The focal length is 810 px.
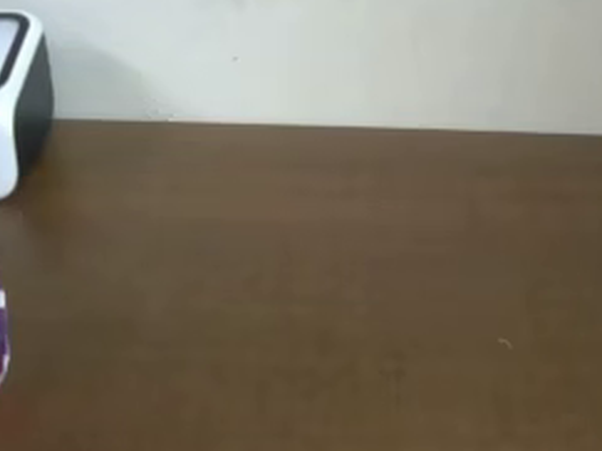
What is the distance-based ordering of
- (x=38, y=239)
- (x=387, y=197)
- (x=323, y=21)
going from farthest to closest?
(x=323, y=21) > (x=387, y=197) > (x=38, y=239)

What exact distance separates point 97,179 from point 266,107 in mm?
149

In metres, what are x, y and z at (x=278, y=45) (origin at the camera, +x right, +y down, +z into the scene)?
(-0.015, -0.135, 0.608)

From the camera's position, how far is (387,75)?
614 mm

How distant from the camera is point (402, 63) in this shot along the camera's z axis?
23.94 inches

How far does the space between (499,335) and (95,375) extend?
0.638 feet

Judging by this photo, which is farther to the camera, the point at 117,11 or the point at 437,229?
the point at 117,11

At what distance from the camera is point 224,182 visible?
1.796ft

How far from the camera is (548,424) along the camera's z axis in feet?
1.12

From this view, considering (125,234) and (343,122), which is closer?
(125,234)

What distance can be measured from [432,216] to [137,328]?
19.9cm

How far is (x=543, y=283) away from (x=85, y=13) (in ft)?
1.27

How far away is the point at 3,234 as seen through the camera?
48.9cm

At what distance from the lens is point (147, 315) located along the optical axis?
417 millimetres

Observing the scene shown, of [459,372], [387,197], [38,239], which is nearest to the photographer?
[459,372]

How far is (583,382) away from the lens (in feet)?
1.20

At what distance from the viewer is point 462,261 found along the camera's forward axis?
46.0 centimetres

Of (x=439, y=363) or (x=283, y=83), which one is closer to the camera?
(x=439, y=363)

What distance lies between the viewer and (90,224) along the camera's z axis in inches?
19.70

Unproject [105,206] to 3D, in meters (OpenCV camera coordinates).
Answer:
(-0.122, -0.012, 0.519)

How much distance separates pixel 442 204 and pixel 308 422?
0.22 meters

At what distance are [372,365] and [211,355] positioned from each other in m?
0.08

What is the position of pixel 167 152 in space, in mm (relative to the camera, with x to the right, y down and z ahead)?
(-95, -53, 592)
